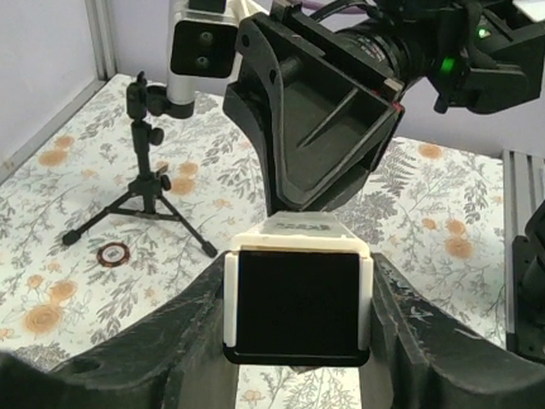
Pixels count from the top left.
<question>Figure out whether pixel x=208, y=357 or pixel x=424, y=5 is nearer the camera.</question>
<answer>pixel x=208, y=357</answer>
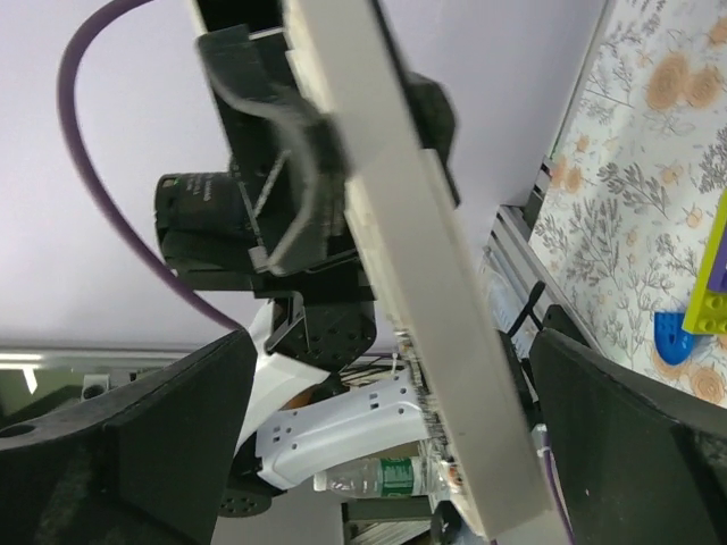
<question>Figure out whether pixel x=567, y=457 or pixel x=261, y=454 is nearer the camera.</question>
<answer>pixel x=567, y=457</answer>
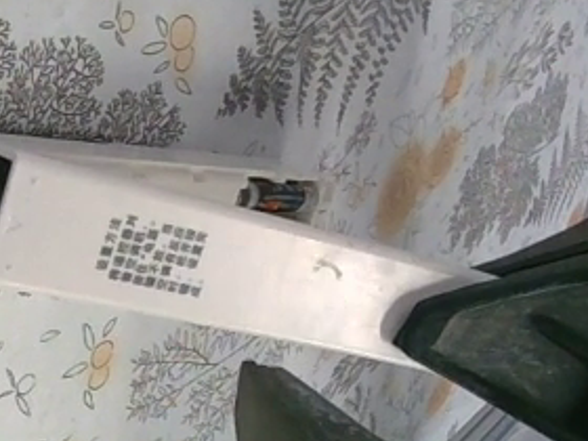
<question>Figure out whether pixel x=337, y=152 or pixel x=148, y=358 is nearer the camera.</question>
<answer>pixel x=148, y=358</answer>
